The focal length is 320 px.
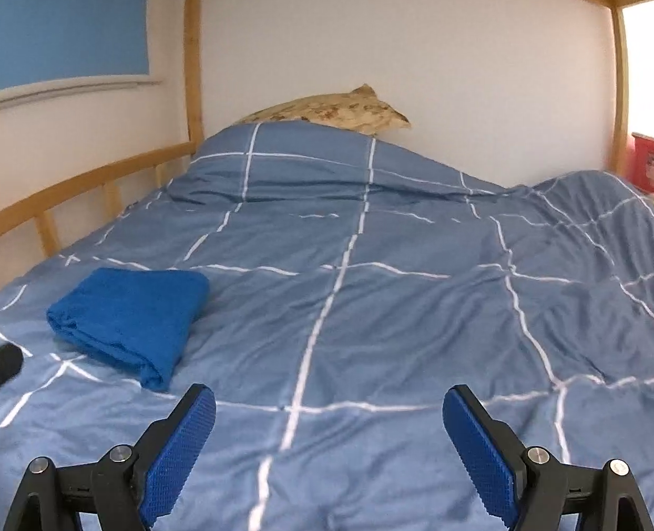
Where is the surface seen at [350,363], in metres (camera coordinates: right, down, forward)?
(0.028, 0.115, 0.369)

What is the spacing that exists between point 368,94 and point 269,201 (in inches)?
24.05

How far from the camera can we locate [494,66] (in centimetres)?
95.5

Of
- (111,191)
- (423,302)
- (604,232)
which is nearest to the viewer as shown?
(423,302)

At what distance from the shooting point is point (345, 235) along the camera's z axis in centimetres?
63.5

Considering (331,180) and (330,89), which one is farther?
(330,89)

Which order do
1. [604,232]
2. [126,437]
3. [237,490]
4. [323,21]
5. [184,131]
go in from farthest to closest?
[184,131]
[323,21]
[604,232]
[126,437]
[237,490]

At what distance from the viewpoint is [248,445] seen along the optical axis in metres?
0.259

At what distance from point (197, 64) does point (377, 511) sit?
1.597 metres

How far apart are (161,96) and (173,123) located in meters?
0.153

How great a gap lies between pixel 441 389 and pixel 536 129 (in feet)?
3.906

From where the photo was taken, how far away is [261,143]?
2.773ft

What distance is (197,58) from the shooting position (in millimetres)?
1155

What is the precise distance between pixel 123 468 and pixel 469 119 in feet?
4.338

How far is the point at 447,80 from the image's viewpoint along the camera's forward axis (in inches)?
40.42

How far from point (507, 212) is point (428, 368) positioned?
2.226 feet

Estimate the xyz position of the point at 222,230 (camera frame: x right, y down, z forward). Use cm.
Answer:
(-23.2, -7.9, 69.2)

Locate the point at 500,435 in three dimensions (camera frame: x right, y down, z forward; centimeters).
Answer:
(4.9, 4.7, 7.2)

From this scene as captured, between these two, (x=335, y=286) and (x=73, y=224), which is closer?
(x=335, y=286)

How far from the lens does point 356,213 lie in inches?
29.84

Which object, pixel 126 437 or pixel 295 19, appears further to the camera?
pixel 295 19

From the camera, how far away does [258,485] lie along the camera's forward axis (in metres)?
0.220

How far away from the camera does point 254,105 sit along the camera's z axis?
4.035 feet
